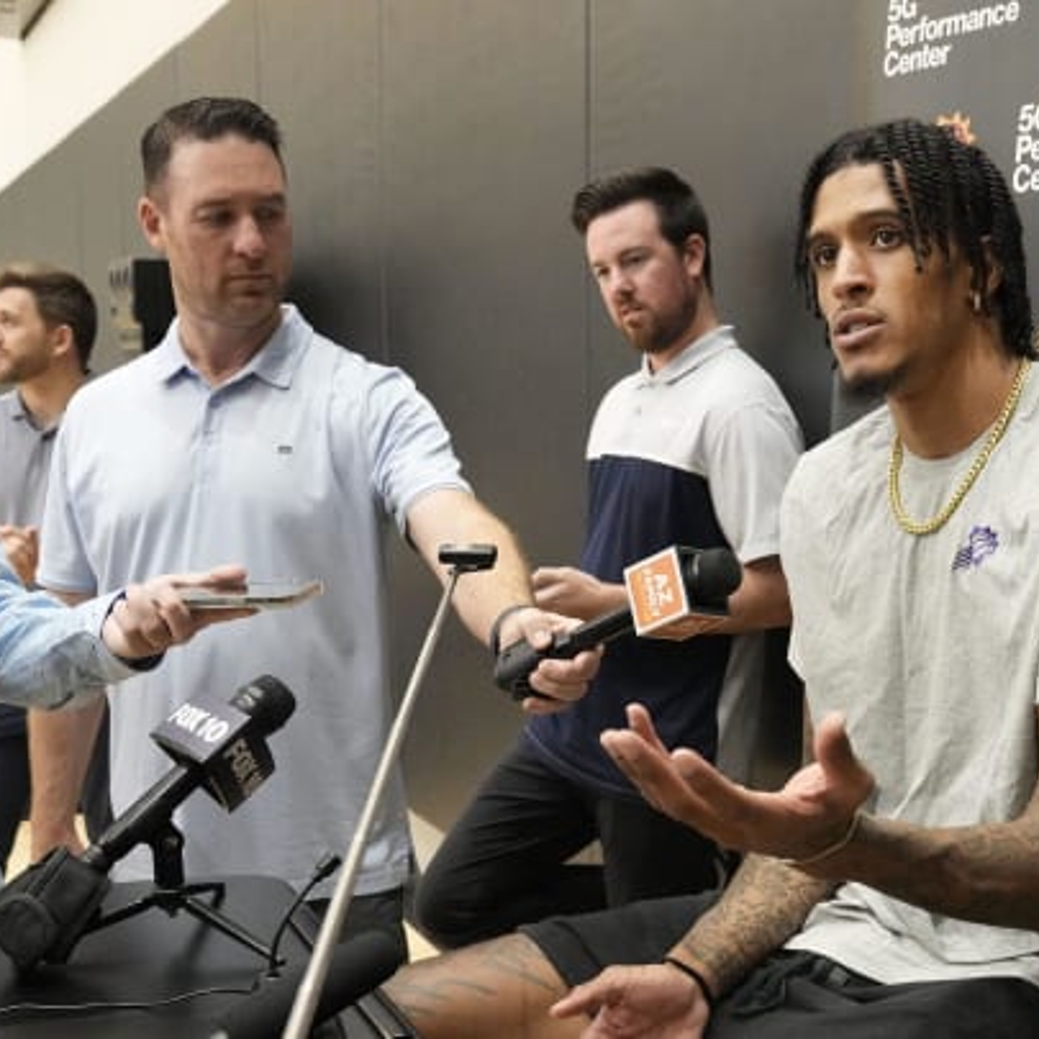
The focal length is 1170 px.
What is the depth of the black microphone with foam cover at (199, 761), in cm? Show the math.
Opposite edges: (87, 862), (291, 691)
Actual size ≈ 21.1 cm
Size in pixels = √((291 − 87)² + (862 − 691)²) = 266 px
Distance from the camera = focal length × actual size ÷ size in pixels = 1170 × 21.1 ÷ 266 = 92.8 cm
